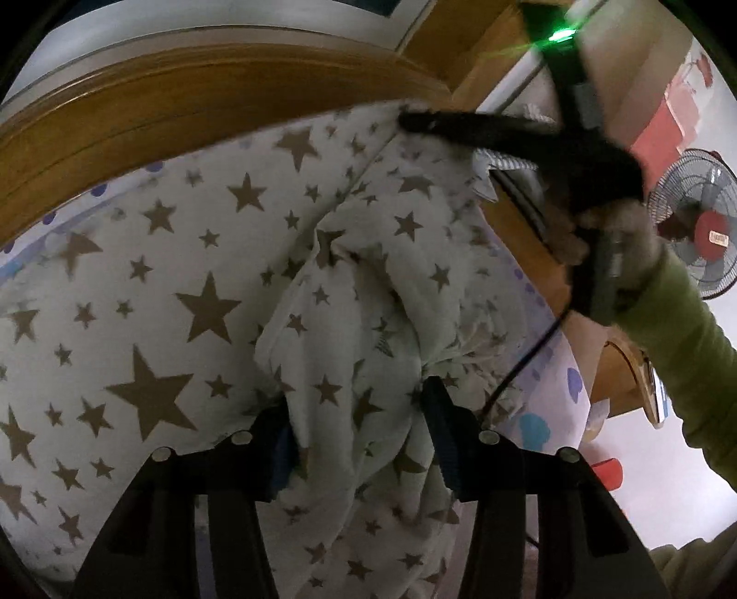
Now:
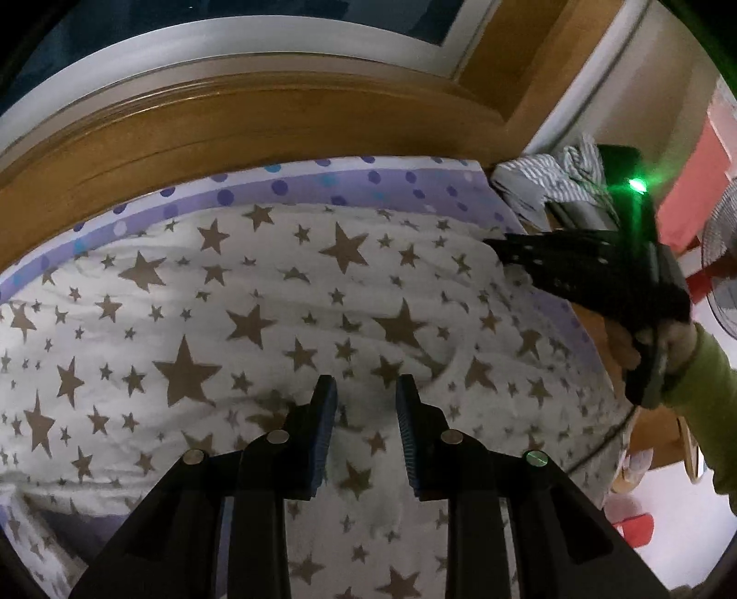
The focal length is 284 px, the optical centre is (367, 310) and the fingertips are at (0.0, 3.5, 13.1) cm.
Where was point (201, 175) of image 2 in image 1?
[134, 167]
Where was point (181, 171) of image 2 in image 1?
[112, 165]
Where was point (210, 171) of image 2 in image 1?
[144, 161]
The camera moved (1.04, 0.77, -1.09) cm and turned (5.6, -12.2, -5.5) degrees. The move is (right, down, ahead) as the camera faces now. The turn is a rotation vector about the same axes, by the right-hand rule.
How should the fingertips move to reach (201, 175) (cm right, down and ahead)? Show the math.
In image 1: (134, 167)
Lens distortion: too large to triangulate
Depth by eye: about 18.8 cm
Right of the camera: about -13.9 cm
Down from the camera: about -11.3 cm
From the fingertips = (right, down, depth) - fingertips = (-13.9, -11.3, 18.8) - (0.0, 3.5, 13.1) = (-13.9, -14.8, 5.7) cm
If I closed now, would that point be between the fingertips? no
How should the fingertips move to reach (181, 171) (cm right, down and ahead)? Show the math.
In image 1: (112, 165)
Lens distortion: too large to triangulate
Depth by eye: about 17.4 cm
Right of the camera: about -15.1 cm
Down from the camera: about -11.3 cm
From the fingertips = (right, down, depth) - fingertips = (-15.1, -11.3, 17.4) - (0.0, 3.5, 13.1) = (-15.1, -14.8, 4.3) cm
If I closed now, would that point be between the fingertips? no
